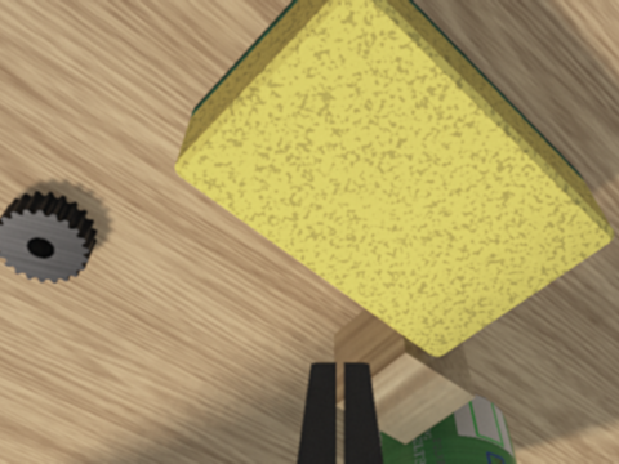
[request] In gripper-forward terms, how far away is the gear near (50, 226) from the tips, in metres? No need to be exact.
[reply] 0.10 m
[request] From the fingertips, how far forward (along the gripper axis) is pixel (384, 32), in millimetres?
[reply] 74 mm
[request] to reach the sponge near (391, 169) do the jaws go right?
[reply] Yes
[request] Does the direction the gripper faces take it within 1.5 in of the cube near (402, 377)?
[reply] No
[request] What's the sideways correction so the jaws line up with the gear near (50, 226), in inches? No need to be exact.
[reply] Left: 4 in
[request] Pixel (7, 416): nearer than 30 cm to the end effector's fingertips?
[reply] Yes
